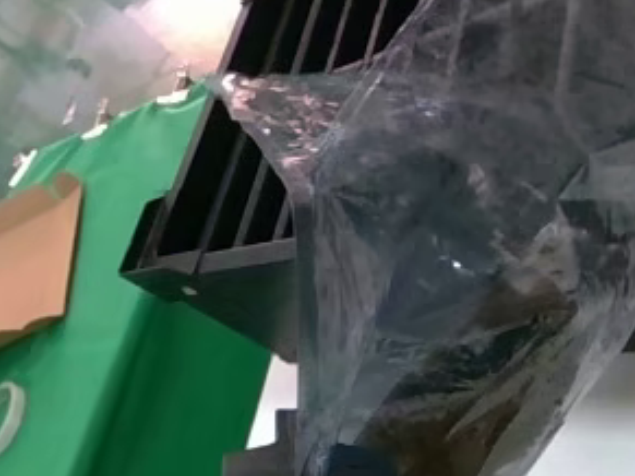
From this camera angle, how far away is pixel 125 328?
0.930m

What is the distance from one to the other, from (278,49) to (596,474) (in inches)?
14.70

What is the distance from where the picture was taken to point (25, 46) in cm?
504.7

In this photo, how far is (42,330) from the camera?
1.060 metres

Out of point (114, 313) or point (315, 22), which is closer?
point (315, 22)

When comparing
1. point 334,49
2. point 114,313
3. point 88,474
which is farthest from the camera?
point 114,313

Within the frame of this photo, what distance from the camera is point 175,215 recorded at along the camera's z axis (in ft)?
1.988

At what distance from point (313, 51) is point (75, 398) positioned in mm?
500

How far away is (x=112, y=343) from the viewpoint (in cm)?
92.9

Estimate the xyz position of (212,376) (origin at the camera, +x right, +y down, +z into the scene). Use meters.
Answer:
(-0.116, 0.151, 0.968)

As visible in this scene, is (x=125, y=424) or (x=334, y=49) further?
(x=125, y=424)

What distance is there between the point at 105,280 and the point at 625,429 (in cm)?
68.2

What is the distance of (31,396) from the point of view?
39.27 inches

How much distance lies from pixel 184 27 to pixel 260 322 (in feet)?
9.849

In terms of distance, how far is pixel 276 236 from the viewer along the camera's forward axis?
579mm

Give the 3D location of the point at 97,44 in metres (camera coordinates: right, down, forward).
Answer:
(-1.085, -0.946, 4.093)

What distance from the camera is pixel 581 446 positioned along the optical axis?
1.578ft

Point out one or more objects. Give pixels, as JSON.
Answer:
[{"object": "bag", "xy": [513, 151]}]
